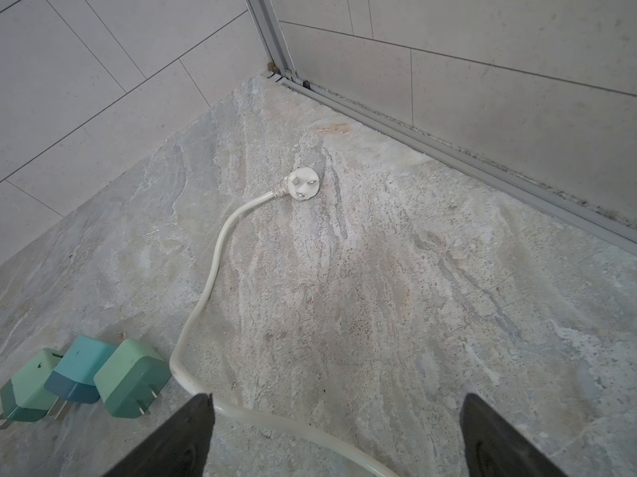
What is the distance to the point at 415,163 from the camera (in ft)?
0.880

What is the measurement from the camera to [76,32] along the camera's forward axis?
0.399 meters

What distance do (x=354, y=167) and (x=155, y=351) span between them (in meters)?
0.258

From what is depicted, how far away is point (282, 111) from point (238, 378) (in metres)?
0.344

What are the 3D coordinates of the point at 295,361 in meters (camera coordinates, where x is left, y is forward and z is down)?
(0.017, 0.200, 0.088)

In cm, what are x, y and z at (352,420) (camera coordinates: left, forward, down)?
(-2.2, 16.6, 11.1)

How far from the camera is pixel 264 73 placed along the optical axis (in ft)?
1.779

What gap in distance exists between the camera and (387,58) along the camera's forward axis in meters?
0.338

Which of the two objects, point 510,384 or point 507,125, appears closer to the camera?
point 510,384

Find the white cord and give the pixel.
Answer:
(209, 280)

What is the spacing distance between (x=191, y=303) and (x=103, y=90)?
0.381 metres

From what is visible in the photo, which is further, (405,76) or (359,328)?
(405,76)

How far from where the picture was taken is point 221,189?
0.356m

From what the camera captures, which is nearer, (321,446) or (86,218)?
(321,446)

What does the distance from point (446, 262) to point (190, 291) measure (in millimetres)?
242

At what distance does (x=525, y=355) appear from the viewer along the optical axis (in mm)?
155

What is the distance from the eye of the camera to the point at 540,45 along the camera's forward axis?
0.674ft

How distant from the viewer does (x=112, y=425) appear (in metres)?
0.223
